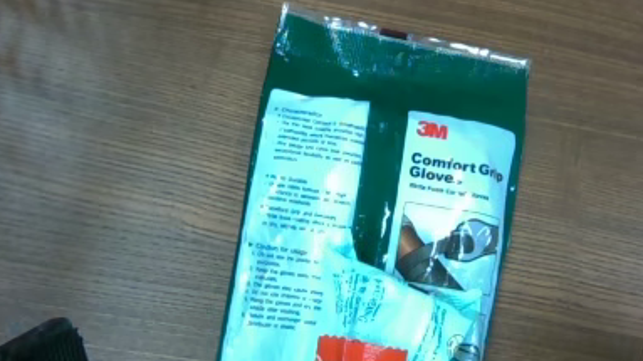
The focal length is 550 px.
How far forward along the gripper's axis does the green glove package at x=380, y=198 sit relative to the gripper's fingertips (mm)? about 160 mm
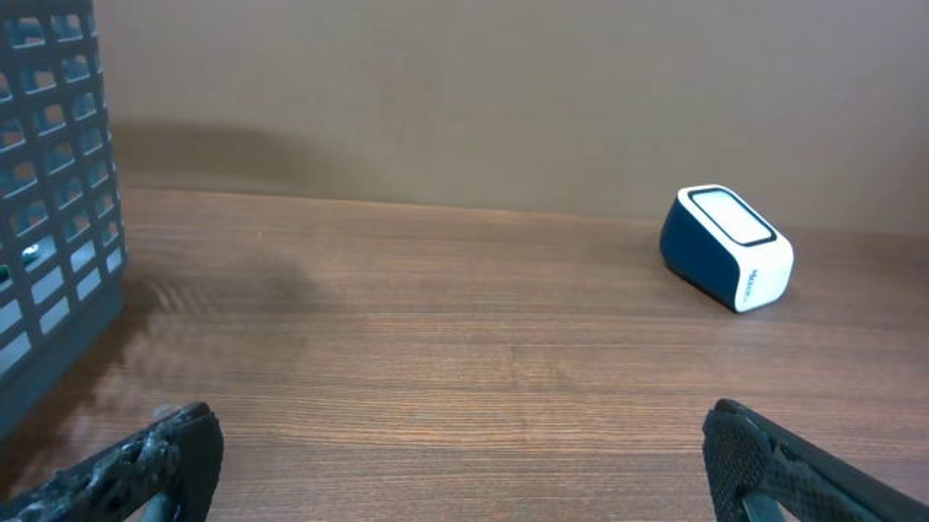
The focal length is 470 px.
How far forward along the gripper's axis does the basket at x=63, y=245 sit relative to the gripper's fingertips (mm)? about 192 mm
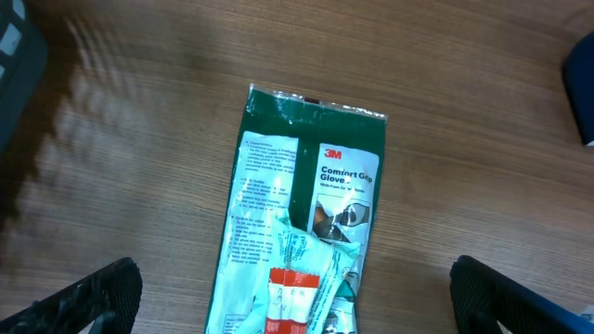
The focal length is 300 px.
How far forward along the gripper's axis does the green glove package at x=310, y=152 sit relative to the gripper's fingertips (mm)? about 182 mm
